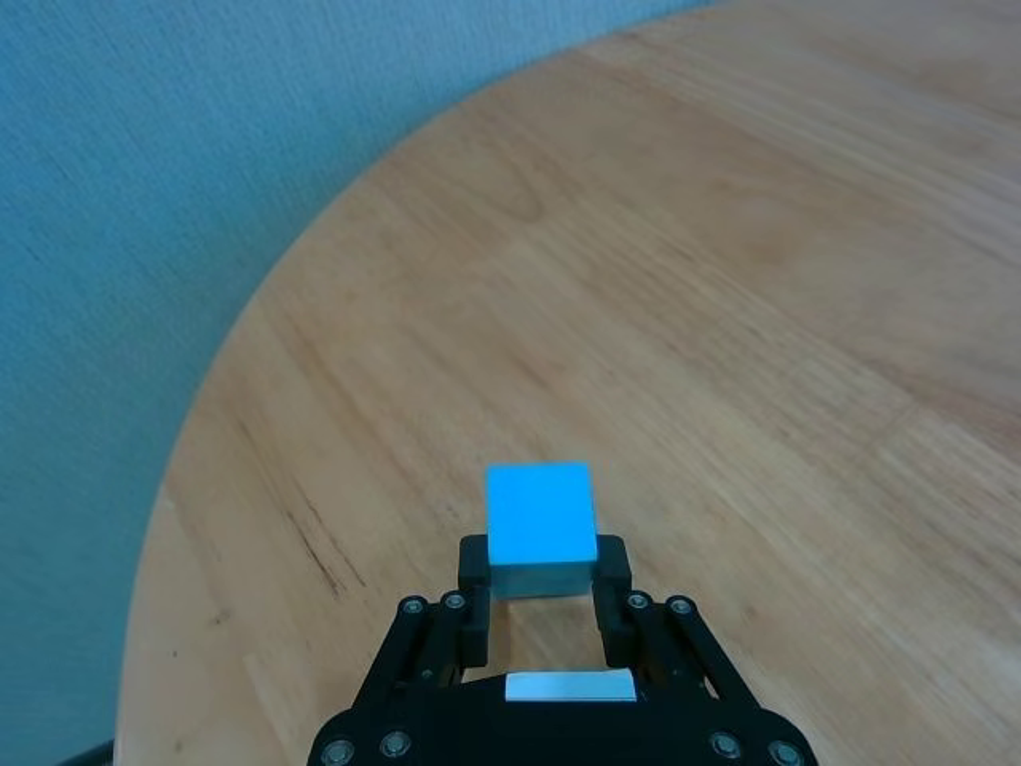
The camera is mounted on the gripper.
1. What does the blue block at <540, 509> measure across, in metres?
About 0.028 metres, judging by the image.
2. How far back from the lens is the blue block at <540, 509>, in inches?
About 6.7 inches from the camera.
